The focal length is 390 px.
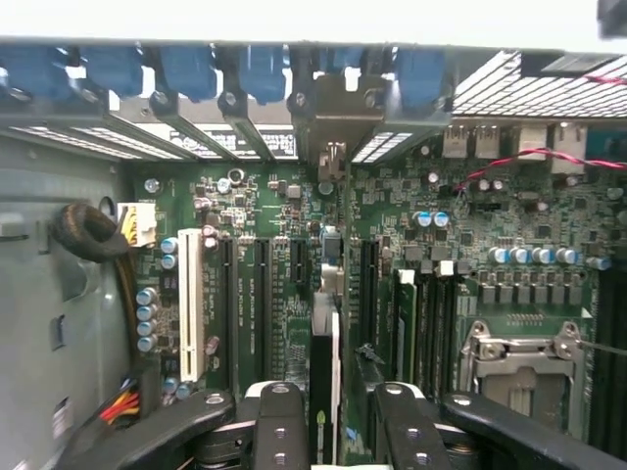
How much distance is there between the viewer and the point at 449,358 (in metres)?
0.228

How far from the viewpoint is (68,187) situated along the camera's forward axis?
0.172 metres

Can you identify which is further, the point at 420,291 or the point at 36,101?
the point at 420,291

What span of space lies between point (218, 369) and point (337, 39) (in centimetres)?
20.4

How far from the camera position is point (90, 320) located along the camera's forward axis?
7.55 inches

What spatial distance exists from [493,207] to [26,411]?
238mm

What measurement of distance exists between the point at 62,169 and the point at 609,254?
11.65 inches

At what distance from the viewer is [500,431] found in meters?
0.087

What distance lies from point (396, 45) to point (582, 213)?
0.210 metres

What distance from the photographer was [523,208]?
0.737 ft

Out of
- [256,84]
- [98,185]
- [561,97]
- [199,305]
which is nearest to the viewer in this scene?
[256,84]

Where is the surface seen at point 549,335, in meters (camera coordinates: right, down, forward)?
(0.143, 0.058, 0.231)

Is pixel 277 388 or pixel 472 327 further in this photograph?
pixel 472 327

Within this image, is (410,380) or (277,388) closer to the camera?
(277,388)

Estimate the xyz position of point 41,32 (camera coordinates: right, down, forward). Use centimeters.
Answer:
(-5.1, -3.9, 7.2)

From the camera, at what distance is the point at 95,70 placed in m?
0.099

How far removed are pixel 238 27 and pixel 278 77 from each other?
31 mm

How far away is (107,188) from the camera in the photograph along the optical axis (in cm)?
20.5

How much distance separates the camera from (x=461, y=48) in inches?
2.90

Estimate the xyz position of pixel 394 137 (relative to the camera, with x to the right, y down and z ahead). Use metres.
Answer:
(0.029, -0.036, 0.135)

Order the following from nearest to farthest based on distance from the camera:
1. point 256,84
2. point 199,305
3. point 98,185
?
point 256,84
point 98,185
point 199,305

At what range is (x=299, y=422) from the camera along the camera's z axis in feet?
0.294

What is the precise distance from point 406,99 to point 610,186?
19.1 centimetres
